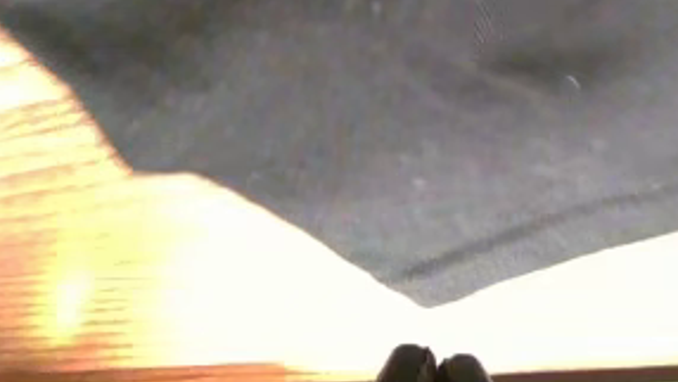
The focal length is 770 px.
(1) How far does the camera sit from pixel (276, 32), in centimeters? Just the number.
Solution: 12.1
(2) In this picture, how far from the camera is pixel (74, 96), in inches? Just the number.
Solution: 5.4
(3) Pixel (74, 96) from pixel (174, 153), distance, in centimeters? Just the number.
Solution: 2.1
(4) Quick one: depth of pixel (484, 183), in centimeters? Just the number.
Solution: 15.2
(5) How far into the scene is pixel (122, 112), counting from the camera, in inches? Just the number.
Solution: 5.6
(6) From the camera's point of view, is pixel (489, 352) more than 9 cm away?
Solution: Yes
